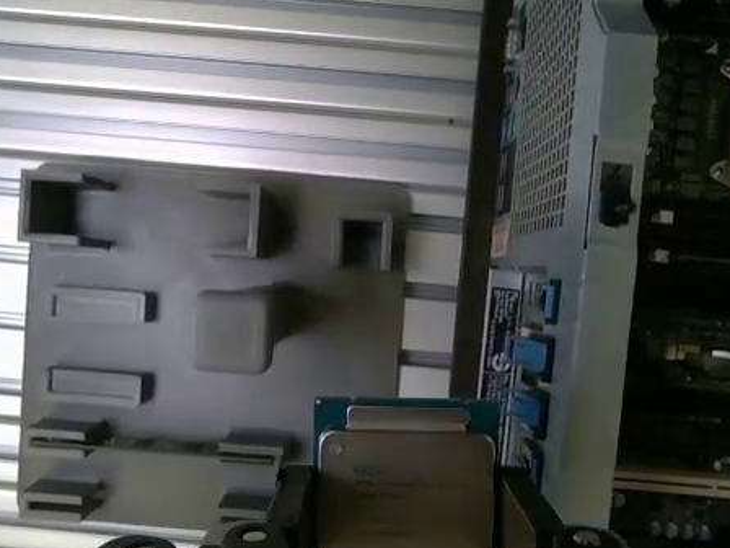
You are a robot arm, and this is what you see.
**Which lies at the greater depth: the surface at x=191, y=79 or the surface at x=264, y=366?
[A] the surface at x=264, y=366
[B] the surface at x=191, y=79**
B

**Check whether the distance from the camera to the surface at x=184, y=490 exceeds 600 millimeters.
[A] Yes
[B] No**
B

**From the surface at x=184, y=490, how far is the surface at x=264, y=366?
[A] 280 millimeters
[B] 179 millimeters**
B

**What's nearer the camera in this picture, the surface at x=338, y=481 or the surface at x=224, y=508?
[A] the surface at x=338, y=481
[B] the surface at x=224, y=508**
A

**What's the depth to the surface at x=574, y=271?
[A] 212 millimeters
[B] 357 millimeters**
A

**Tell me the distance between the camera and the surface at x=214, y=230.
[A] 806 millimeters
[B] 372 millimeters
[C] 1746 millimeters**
B

